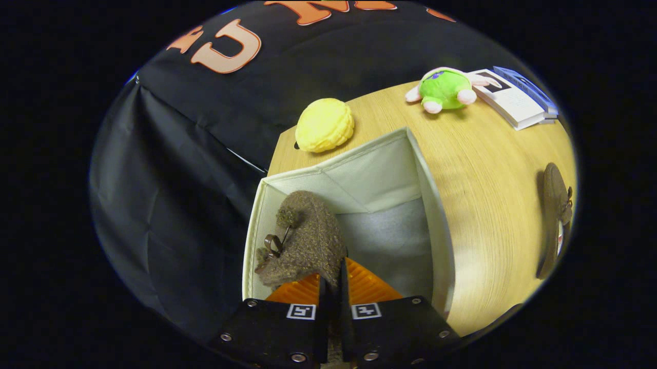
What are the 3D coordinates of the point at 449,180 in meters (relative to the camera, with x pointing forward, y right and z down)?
(0.235, 0.197, -0.020)

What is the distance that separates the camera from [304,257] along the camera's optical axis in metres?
0.114

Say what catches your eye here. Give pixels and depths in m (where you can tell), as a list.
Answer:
- open cream fabric storage box (433, 204)
- brown fuzzy shoe (308, 241): 0.124 m
- green plush toy (443, 89): 0.214 m
- yellow plush ball (324, 126): 0.345 m

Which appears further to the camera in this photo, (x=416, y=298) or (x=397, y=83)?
(x=397, y=83)

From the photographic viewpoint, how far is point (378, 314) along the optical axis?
0.180 ft

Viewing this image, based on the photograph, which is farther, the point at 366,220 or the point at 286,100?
the point at 286,100

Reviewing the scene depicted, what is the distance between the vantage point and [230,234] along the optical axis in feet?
2.224

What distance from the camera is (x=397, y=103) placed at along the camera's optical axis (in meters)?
0.384

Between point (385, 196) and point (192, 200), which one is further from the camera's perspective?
point (192, 200)

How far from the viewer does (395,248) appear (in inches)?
8.95

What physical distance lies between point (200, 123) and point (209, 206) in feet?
1.596

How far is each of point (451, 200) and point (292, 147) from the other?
0.517 m

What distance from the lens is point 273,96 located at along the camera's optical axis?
0.545 m

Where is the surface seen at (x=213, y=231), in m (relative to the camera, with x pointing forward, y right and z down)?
(0.608, -0.545, 0.211)

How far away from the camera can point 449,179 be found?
0.237 meters

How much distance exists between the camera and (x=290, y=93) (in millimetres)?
536

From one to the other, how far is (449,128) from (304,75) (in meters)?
0.515

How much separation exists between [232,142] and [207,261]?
688 millimetres
